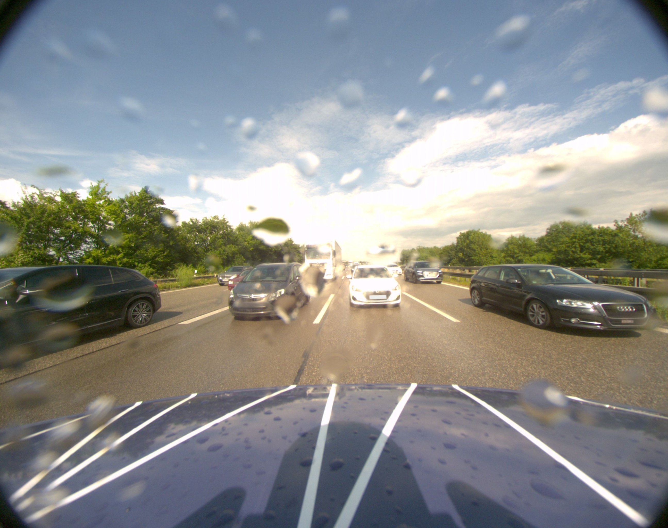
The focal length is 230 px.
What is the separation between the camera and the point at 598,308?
4657 mm

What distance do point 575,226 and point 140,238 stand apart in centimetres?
6309

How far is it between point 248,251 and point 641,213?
54.7m

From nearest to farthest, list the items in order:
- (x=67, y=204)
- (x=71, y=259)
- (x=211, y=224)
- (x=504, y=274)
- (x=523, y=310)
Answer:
(x=523, y=310) < (x=504, y=274) < (x=71, y=259) < (x=67, y=204) < (x=211, y=224)

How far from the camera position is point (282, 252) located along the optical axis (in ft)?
182

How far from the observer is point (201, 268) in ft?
85.3

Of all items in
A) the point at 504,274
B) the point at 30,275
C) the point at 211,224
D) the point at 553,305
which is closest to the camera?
the point at 553,305

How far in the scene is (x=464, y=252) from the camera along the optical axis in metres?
72.7

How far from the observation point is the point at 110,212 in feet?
59.0

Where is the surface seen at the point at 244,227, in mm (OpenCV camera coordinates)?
(-16323, -6978, 41980)

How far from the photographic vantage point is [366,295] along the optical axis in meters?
8.06

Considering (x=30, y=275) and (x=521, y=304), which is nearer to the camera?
(x=521, y=304)

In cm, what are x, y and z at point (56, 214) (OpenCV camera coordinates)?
(-1808, -340, 1522)

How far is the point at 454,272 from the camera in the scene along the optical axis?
19296 mm

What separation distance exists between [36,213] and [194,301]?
11.8 meters

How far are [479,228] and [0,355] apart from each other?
7601 cm

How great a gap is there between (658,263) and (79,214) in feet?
174

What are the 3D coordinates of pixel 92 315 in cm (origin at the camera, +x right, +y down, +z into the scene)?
(-515, 103, 498)

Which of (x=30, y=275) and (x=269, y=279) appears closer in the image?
(x=269, y=279)

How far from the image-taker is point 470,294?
8.03m

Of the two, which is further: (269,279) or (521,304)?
(269,279)

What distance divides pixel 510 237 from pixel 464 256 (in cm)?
2014

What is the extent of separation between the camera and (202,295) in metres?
13.6
